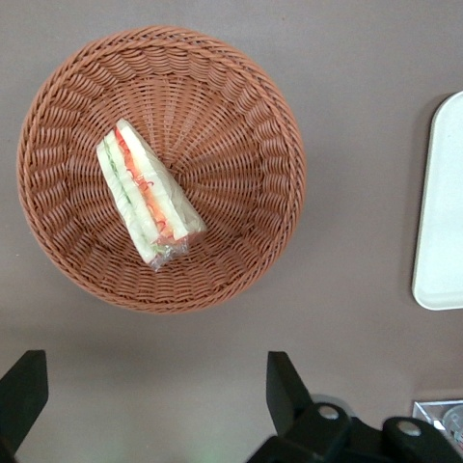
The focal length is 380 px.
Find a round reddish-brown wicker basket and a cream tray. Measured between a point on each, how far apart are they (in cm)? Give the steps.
Round reddish-brown wicker basket: pixel (262, 222), depth ~ 41.8 cm
Cream tray: pixel (460, 203), depth ~ 43.7 cm
Difference in the image plane ~ 23.8 cm
Depth difference = 43.7 - 41.8 = 1.9 cm
Distance = sqrt(difference in the image plane**2 + depth difference**2) = sqrt(23.8**2 + 1.9**2) = 23.9 cm
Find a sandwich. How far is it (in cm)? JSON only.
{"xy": [147, 192], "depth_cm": 34.1}
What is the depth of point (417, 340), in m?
0.51
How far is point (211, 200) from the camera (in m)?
0.43
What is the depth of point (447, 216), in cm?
44.2
